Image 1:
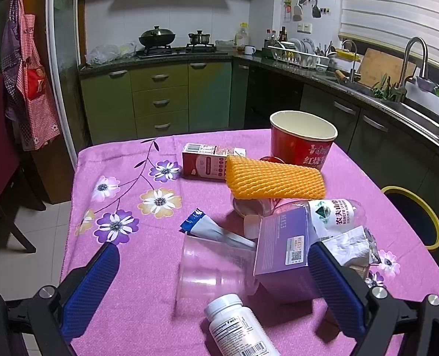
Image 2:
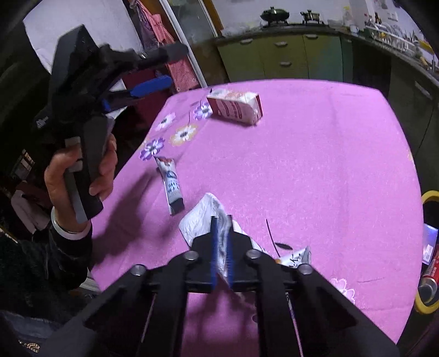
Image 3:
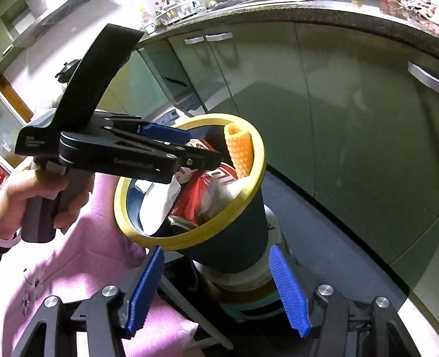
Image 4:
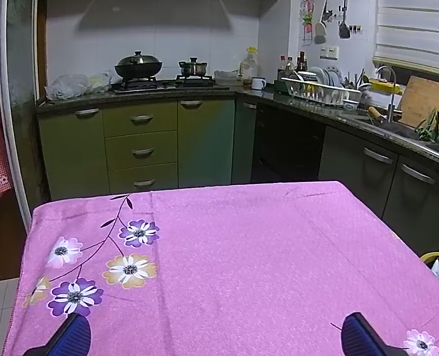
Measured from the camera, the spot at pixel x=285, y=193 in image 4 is 0.59 m away.
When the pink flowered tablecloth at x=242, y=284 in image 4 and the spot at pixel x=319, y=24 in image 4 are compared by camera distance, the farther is the spot at pixel x=319, y=24 in image 4.
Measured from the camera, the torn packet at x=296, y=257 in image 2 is 0.14 m away.
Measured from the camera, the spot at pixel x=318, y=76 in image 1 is 1.13 m away.
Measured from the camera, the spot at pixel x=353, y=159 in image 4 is 1.13 m away.
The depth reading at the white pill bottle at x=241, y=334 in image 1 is 0.16 m.
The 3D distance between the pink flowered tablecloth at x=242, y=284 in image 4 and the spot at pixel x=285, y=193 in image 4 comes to 0.27 m.
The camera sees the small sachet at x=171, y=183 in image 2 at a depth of 0.24 m.
